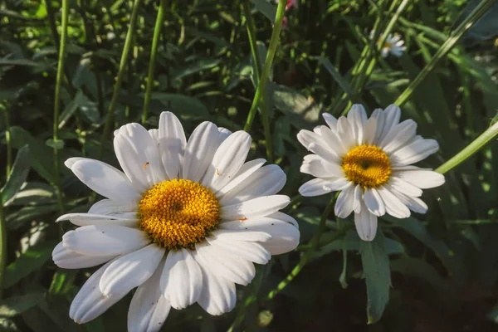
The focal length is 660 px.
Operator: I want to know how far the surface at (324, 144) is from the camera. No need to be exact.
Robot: 24 cm
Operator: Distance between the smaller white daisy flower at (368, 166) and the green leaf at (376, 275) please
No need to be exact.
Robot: 4 cm
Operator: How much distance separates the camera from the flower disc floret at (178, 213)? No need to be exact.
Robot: 19 cm
